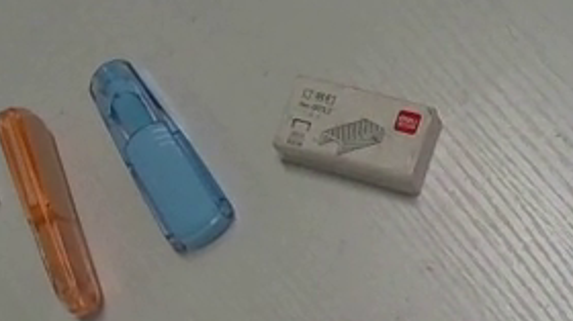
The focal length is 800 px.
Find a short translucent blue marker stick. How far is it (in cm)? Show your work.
Pixel: (185, 197)
Endpoints: (129, 170), (185, 136)
Span in the image = sqrt((185 - 129)^2 + (170 - 136)^2) = 66 px
Physical span: about 2.5 cm
Depth = focal length * physical span / span in the image = 800 * 2.5 / 66 = 30.3 cm
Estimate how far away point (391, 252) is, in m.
0.30
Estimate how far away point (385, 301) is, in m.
0.29
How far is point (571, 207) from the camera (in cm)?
28.8
